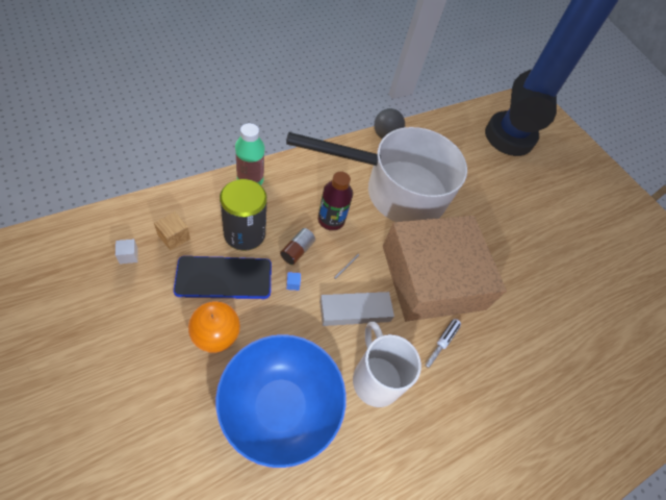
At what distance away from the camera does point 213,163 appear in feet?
6.55

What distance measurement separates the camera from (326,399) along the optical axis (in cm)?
64.7

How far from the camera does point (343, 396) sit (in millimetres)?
619

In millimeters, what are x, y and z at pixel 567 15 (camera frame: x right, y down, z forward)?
(411, -411, 784)

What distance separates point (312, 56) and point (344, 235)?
1980 millimetres

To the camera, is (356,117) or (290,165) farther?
(356,117)

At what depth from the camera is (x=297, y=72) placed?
2407mm

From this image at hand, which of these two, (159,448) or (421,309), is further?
(421,309)

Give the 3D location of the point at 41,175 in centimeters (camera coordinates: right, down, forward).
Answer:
(-119.4, -30.4, 182.9)

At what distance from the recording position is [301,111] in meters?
2.25

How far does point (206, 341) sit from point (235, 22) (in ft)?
7.97

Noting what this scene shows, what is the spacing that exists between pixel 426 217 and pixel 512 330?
25.1 centimetres

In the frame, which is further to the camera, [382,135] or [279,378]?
[382,135]

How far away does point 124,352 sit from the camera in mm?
659

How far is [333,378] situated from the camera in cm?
64.5

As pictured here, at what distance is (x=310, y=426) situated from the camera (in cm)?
63.4

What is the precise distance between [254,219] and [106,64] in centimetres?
202.1

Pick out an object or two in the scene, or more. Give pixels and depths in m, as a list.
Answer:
- block (126, 251): 0.714 m
- ball (388, 122): 0.919 m
- box (441, 268): 0.726 m
